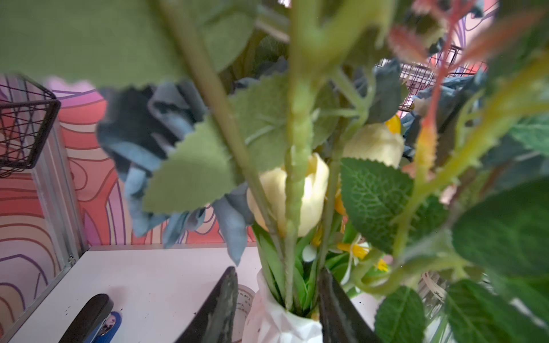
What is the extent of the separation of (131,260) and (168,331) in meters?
0.183

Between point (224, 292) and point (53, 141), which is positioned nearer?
point (224, 292)

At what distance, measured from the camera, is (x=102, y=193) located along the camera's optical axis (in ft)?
1.357

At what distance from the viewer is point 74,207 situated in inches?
15.74

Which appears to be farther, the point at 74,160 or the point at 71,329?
the point at 74,160

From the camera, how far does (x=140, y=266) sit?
1.330ft

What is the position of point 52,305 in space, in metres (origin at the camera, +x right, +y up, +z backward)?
(-0.369, -0.212, -0.317)

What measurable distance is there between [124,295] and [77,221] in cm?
19.7

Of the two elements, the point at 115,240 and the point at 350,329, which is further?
the point at 115,240

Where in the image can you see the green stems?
(292, 208)

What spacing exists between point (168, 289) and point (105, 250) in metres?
0.202

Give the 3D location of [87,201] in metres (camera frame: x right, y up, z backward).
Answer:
(-0.408, -0.067, -0.414)

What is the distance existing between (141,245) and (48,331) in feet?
0.605

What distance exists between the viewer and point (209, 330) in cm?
6.1

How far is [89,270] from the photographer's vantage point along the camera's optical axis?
0.380m

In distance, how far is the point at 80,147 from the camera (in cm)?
37.7

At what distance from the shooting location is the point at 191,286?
1.251ft

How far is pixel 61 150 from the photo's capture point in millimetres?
364
